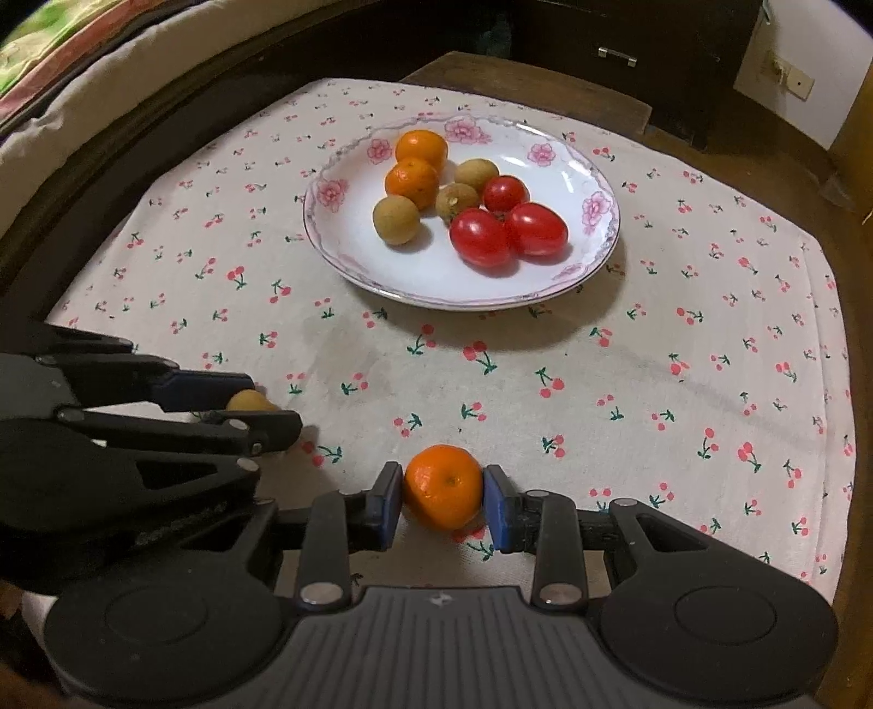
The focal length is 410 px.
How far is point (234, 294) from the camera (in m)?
0.225
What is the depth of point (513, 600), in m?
0.056
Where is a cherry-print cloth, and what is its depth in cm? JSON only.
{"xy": [686, 382], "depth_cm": 19.4}
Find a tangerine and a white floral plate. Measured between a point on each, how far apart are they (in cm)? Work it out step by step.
Tangerine: pixel (443, 483), depth ≈ 13.6 cm
White floral plate: pixel (423, 271), depth ≈ 22.1 cm
Offset in the image plane ≈ 9.6 cm
Depth offset = 22.1 - 13.6 = 8.5 cm
Total distance = sqrt(offset in the image plane^2 + depth offset^2) = sqrt(9.6^2 + 8.5^2) = 12.8 cm
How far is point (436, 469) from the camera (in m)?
0.138
